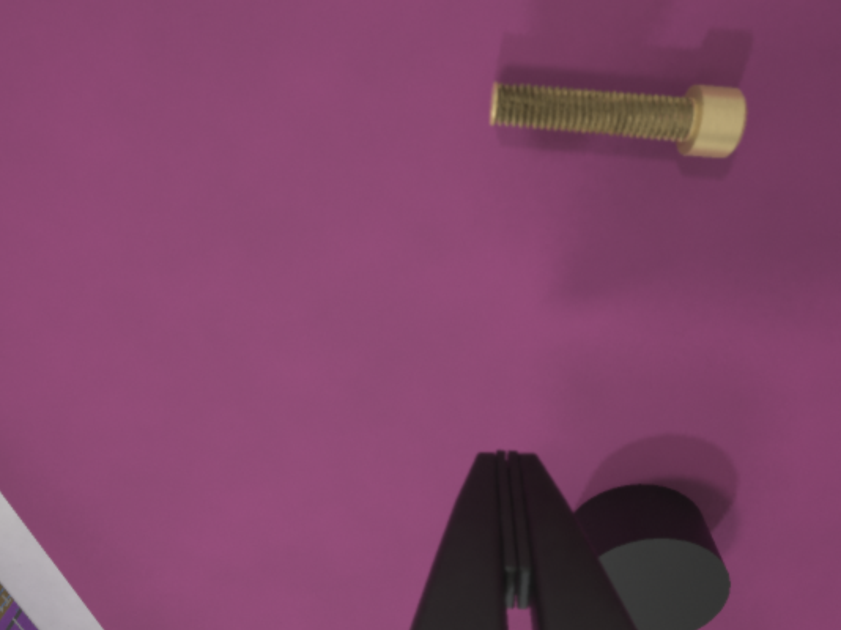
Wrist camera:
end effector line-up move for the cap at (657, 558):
50 mm to the right, 64 mm down
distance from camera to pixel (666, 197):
162 mm
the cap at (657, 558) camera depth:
189 mm
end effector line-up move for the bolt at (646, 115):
31 mm to the right, 63 mm up
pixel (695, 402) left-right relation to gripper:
right
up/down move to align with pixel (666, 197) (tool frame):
40 mm up
